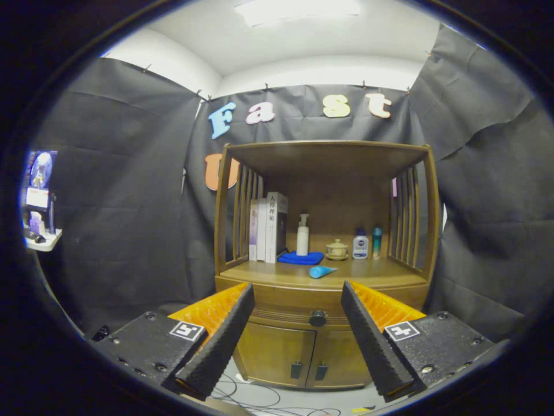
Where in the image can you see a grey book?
(275,227)

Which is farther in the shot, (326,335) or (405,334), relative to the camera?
(326,335)

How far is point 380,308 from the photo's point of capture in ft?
0.28

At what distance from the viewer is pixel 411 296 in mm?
279

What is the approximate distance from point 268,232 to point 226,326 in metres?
0.51

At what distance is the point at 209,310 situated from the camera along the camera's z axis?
94 mm

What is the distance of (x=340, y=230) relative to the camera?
67.6 centimetres

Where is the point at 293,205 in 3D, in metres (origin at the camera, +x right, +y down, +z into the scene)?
(0.064, -0.012, 0.734)

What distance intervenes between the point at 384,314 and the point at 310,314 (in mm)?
324

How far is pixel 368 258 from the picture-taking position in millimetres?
594

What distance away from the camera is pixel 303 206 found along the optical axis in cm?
72.3

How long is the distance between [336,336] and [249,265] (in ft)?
1.08

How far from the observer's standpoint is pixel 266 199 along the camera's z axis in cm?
60.9

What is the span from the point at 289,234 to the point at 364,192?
0.35 m

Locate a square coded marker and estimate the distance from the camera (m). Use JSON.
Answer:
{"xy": [187, 330], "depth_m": 0.061}

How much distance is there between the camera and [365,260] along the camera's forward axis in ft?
1.85

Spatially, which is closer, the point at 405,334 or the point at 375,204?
the point at 405,334

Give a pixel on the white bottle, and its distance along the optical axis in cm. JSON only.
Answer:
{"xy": [360, 245], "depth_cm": 60.3}

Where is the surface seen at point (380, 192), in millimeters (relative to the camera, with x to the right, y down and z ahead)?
(397, -73, 641)
